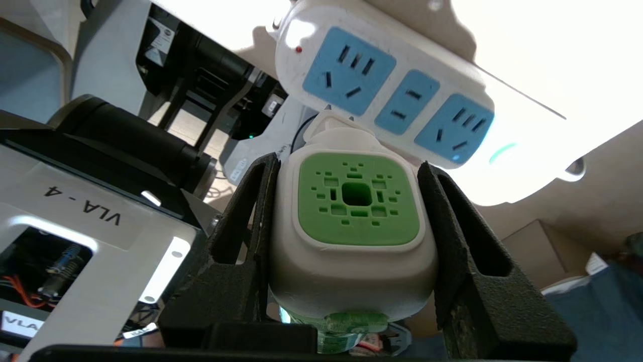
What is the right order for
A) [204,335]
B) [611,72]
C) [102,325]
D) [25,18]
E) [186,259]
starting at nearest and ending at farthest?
1. [204,335]
2. [611,72]
3. [102,325]
4. [186,259]
5. [25,18]

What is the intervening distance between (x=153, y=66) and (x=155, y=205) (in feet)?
1.947

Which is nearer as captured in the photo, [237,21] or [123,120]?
[237,21]

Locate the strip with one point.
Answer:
(392, 95)

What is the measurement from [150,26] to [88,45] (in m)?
0.153

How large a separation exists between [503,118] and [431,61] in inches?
2.52

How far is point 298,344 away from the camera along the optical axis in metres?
0.062

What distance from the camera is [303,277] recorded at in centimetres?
8.7

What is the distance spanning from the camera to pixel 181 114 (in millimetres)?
818

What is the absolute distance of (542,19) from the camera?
6.37 inches

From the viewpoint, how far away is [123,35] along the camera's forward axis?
70.7 cm

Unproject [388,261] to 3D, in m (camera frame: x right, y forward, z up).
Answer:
(0.018, 0.089, -0.022)

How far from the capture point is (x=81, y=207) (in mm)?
282

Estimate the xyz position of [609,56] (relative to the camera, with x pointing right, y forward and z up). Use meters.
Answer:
(0.150, 0.169, 0.066)

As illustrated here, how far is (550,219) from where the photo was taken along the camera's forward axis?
1205mm

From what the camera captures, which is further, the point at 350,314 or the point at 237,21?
the point at 237,21

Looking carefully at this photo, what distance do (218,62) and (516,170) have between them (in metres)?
0.713

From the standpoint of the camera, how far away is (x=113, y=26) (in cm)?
69.6
